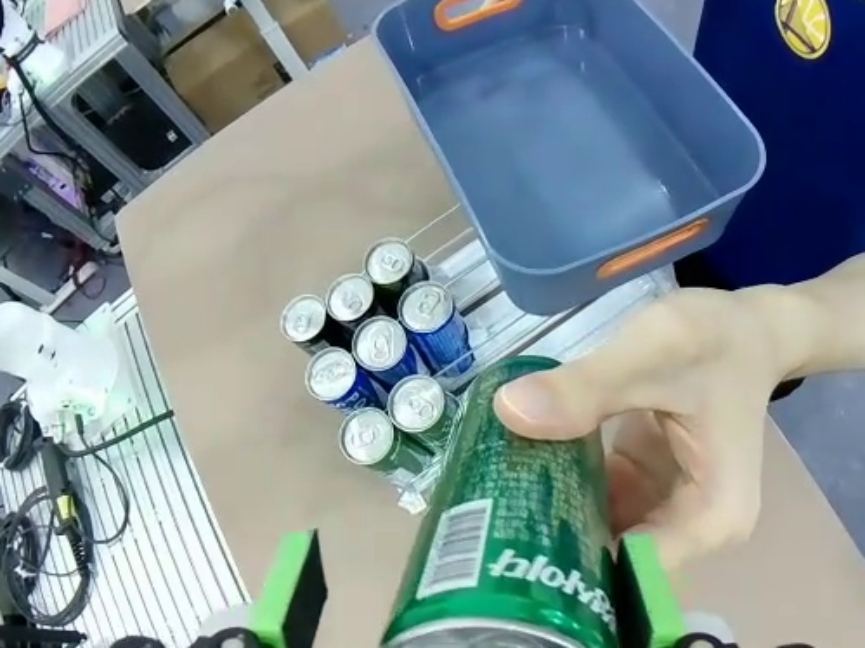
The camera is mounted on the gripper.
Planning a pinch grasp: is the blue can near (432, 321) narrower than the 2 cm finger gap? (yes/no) No.
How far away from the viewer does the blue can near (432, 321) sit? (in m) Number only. 0.59
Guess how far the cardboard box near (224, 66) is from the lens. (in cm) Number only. 204
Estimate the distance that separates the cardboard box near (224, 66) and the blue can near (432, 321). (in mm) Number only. 1989
